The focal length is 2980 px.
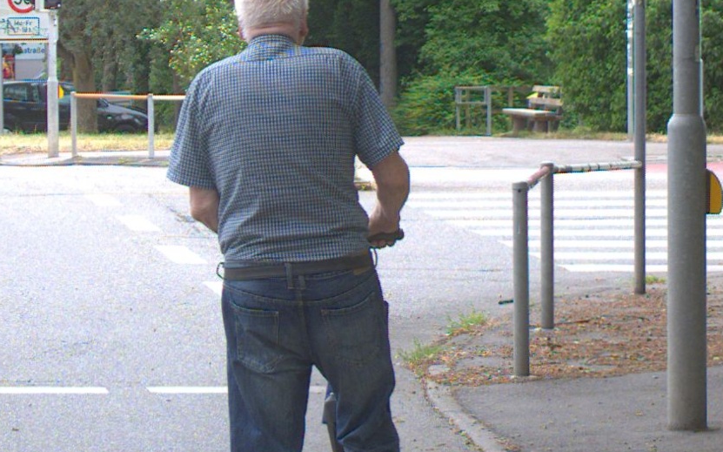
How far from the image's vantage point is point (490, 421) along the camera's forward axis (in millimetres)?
13436

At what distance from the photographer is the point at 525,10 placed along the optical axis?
6104 centimetres

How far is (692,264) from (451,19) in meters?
39.3

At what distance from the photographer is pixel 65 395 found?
47.1ft

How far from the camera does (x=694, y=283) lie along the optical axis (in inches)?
837

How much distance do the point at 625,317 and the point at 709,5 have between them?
88.4 ft

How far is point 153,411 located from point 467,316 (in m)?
5.35

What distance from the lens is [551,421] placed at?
13295mm

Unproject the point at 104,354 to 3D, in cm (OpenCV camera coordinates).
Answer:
(-140, 70, 1626)

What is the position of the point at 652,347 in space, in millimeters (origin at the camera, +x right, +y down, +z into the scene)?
(1602, 658, 16546)

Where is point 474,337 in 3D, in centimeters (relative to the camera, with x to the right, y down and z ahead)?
(65, 64, 1734)

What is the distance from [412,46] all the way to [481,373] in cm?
4766

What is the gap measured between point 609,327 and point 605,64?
1249 inches

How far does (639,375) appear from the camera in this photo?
15.0 m

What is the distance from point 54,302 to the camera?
19.2 m

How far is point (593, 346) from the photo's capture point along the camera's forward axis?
1656 centimetres

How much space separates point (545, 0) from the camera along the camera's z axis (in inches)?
2380
